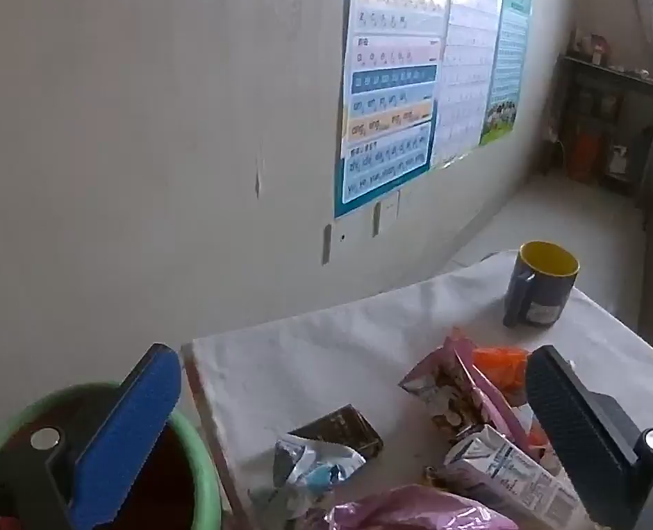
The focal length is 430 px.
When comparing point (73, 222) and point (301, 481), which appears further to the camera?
point (73, 222)

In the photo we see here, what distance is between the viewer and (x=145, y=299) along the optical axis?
1.819 ft

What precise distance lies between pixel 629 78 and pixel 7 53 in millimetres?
2689

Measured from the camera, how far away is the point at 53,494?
0.175 feet

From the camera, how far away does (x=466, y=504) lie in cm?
23.8

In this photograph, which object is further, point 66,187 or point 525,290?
point 525,290

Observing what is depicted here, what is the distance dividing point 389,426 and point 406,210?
756 mm

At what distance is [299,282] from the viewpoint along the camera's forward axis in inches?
32.42

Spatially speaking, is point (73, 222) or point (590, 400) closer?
point (590, 400)

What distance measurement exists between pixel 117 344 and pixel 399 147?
714 mm

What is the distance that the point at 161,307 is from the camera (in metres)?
0.581

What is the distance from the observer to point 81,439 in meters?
0.070

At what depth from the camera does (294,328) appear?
0.502m

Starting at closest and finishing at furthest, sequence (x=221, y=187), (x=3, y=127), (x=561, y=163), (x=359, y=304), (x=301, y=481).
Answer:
(x=301, y=481) → (x=3, y=127) → (x=359, y=304) → (x=221, y=187) → (x=561, y=163)

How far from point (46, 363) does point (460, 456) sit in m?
0.490

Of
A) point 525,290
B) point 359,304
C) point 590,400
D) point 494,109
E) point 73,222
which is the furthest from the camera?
point 494,109

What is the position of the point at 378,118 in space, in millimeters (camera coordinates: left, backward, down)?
(-105, -825, -296)

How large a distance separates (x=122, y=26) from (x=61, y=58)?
79 millimetres

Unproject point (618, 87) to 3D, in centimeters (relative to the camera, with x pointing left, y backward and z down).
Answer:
(-171.2, -191.4, -101.7)

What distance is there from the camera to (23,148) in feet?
1.149

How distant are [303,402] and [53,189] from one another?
0.353 metres

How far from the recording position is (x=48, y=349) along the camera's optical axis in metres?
0.451

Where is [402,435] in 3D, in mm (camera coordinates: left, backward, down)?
(-69, -376, 162)
